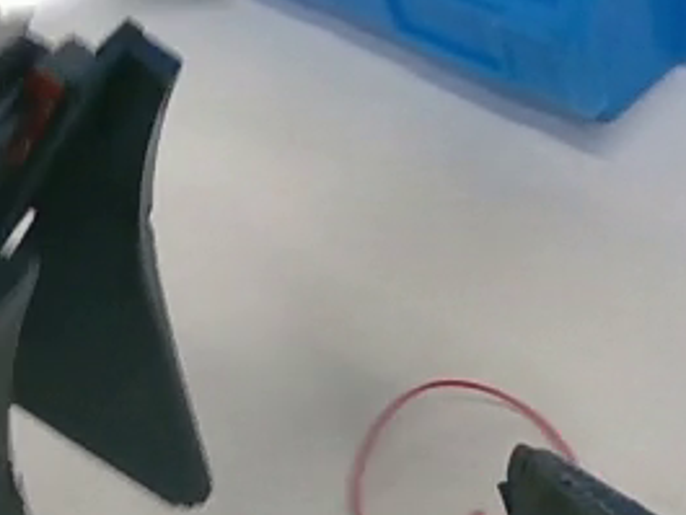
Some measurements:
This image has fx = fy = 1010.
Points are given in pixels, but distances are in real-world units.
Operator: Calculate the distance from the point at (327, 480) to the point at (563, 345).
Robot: 9.0 centimeters
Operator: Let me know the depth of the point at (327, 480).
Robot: 33.4 centimeters
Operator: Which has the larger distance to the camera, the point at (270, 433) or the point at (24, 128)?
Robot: the point at (270, 433)
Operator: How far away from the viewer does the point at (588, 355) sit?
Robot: 33.5 centimeters
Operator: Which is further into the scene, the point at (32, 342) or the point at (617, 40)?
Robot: the point at (617, 40)
